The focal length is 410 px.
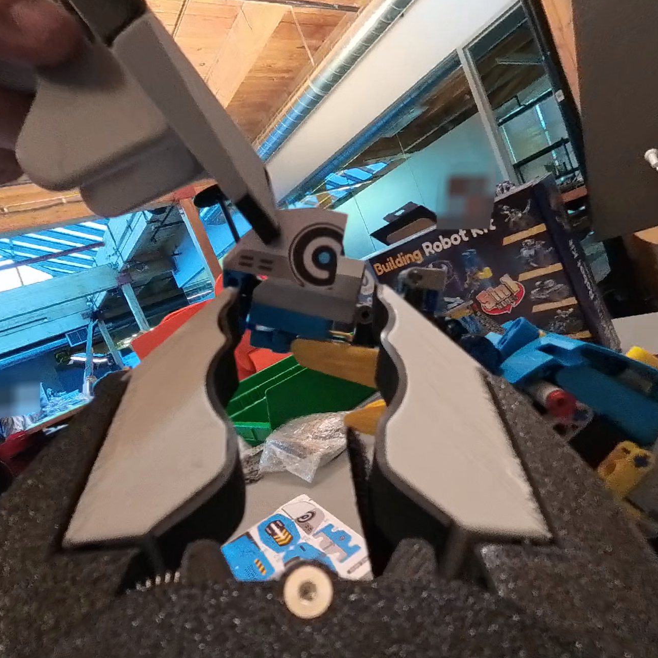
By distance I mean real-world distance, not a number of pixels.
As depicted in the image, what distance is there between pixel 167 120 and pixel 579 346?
0.472 feet

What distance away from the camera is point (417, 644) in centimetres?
4.7

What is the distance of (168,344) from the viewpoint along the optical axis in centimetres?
10.2

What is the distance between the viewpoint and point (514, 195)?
0.46 meters

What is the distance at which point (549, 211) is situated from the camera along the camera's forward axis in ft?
1.46

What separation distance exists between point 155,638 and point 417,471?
0.04 m

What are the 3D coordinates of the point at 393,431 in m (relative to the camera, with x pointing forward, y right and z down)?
(0.079, 0.012, 0.020)

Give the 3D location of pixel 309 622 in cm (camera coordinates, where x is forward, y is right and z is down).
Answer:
(5.1, -0.3, 3.7)

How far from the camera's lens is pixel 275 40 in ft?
12.97

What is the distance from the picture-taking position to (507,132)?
412.1 centimetres

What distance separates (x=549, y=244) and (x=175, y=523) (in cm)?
48.9

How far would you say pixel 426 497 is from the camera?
6.8cm

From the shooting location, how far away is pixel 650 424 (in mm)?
137

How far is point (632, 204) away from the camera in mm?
424

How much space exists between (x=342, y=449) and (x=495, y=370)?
408 mm

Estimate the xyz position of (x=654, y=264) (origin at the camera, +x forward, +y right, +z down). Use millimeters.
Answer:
(2185, 1677, -330)

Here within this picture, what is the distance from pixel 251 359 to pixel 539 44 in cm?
138.7
